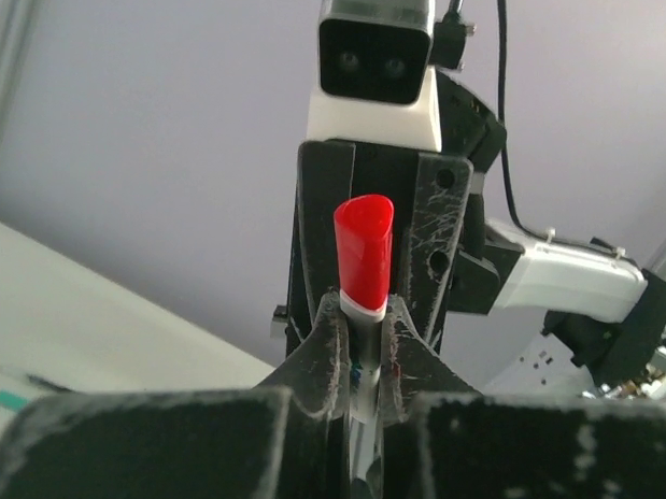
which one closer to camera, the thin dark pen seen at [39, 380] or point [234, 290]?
The nearer one is the thin dark pen seen at [39, 380].
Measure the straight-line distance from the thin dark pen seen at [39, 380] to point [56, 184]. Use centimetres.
About 37.2 centimetres.
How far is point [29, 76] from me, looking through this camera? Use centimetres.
About 74.5 centimetres.
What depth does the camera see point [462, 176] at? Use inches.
7.0 inches from the camera.
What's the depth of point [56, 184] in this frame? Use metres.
Approximately 0.788 metres.
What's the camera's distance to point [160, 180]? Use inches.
Maybe 30.1 inches.
